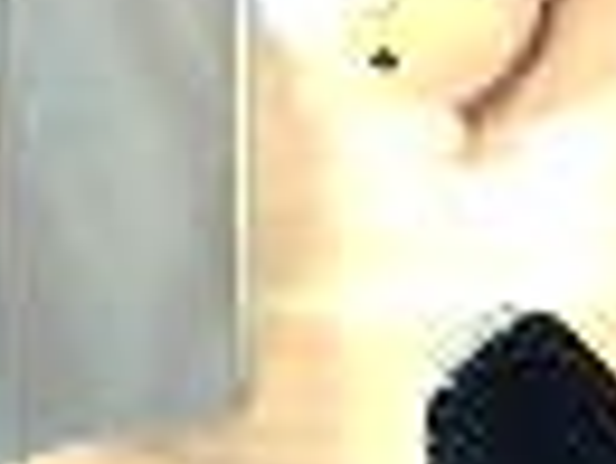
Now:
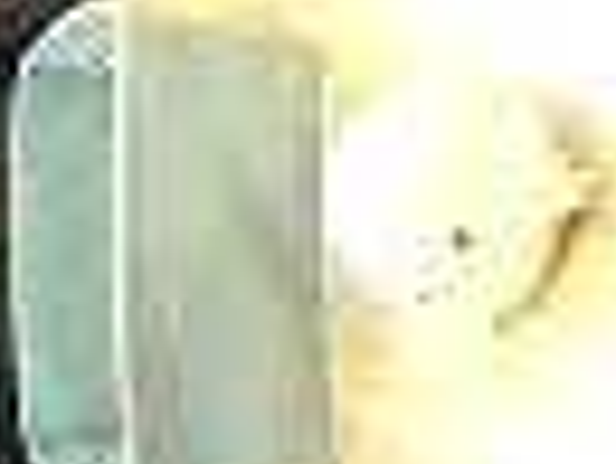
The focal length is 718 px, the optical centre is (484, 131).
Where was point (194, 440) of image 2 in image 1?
[59, 319]
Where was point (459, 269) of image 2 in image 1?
[429, 8]
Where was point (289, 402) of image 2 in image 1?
[186, 289]
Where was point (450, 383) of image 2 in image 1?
[397, 240]
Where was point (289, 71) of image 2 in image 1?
out of view
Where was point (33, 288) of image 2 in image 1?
out of view
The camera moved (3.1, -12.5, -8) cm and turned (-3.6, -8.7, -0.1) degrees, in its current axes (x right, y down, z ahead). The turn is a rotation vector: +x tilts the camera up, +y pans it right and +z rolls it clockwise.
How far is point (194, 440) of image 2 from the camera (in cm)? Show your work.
Match in image 1: (59, 319)
Lens distortion: too large to triangulate
Depth ≈ 40.4 cm
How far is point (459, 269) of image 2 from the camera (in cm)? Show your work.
Match in image 1: (429, 8)
Lens distortion: small
Corrected for the turn = (429, 8) rotated by (3.6, 8.7, 0.1) degrees = (539, -39)
Shift in y = -39 - 269 = -308 px
Pixels from centre = -39 - 131 = -170 px
Depth = (focal length * move down - pixels from centre * move ahead) / shift = (718 * (-12.5) - (-170) * (-8)) / (-308) = (-8975 - 1360) / (-308) = -10335 / (-308) = 33.6 cm
